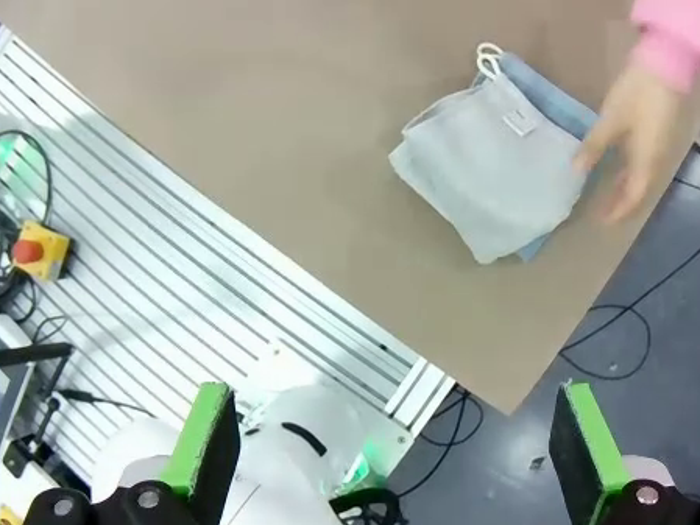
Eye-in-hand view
Is the surface at [513, 489] in excess of 3 meters from the lens? Yes or no?
Answer: No
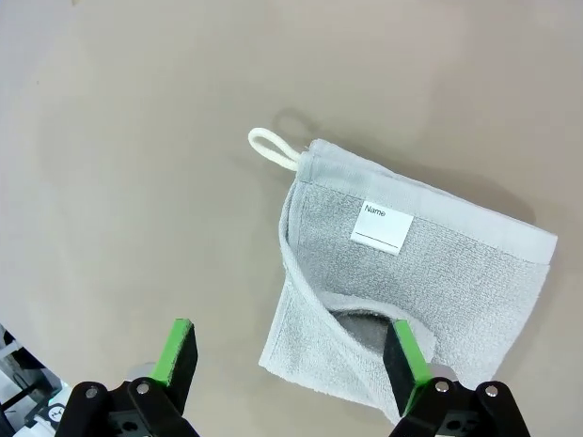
Is the surface at [548, 389] in excess of 0.09 meters from the lens? Yes or no?
Answer: Yes
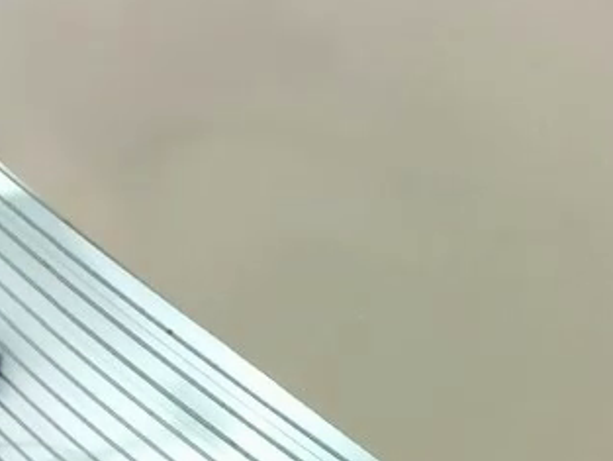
Is the surface at [232, 118] in excess of 0.3 meters from the lens? Yes or no?
Answer: Yes
